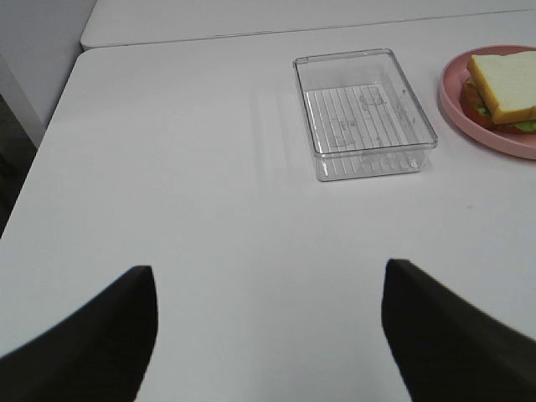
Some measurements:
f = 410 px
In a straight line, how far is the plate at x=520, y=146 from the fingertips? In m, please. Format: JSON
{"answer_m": 0.446}

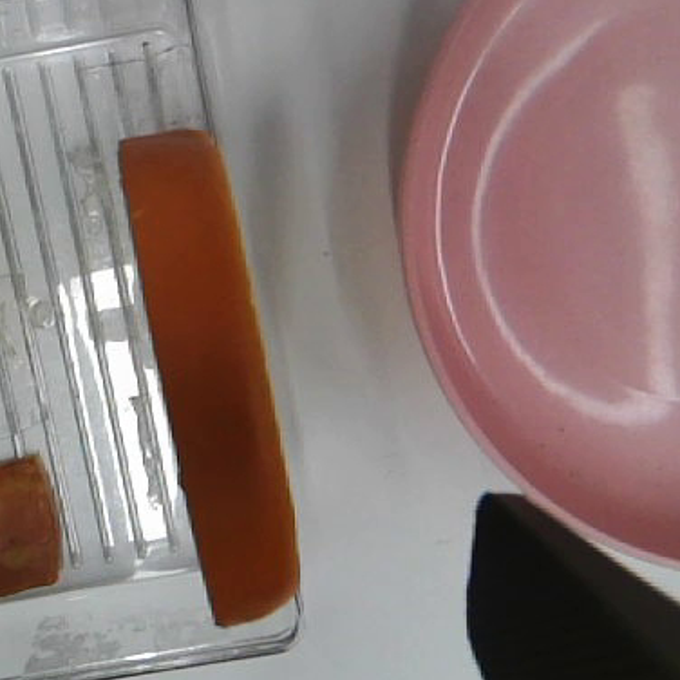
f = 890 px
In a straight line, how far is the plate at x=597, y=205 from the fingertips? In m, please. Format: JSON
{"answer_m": 0.208}

